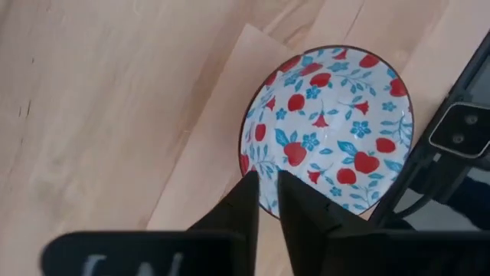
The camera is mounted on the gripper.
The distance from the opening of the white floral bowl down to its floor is 1.8 inches.
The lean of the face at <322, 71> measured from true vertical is 27°.
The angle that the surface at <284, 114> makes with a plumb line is 75°.
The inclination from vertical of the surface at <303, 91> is 61°.
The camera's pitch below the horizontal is 73°.
